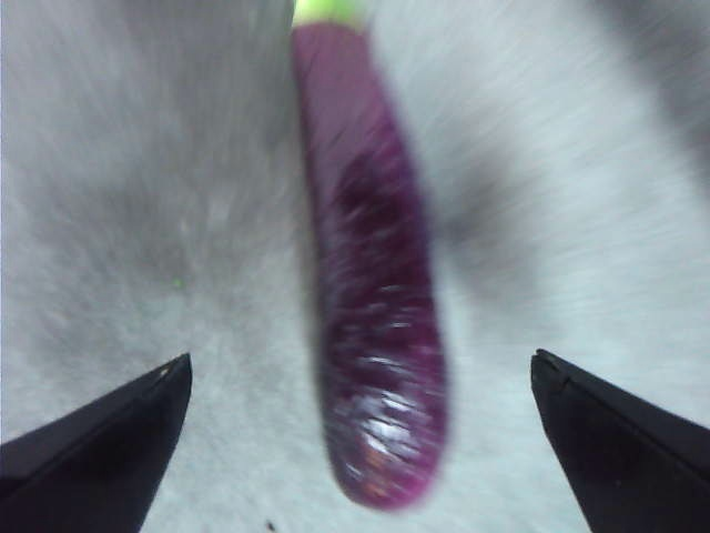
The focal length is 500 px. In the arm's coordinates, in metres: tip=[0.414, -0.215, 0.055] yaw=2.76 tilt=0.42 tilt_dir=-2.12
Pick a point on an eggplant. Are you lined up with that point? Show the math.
Eggplant: pixel (381, 369)
Where the gripper would land: (360, 364)
Gap right in the picture ≈ 0.006 m
Gap up in the picture ≈ -0.001 m
Picture right, in the arm's axes = (cos(yaw), sin(yaw)) = (cos(2.76), sin(2.76)) = (-0.928, 0.372)
Picture up, in the arm's axes = (-sin(yaw), cos(yaw)) = (-0.372, -0.928)
Move = gap right × picture right + gap up × picture up = 0.006 × (-0.928, 0.372) + (-0.001) × (-0.372, -0.928) = (-0.005, 0.003) m
Target = tip + move = (0.414, -0.215) + (-0.005, 0.003) = (0.409, -0.212) m
Distance to move = √((-0.005)² + 0.003²) = 0.006 m
Lined up (within 0.02 m)? 0.006 < 0.02, so yes
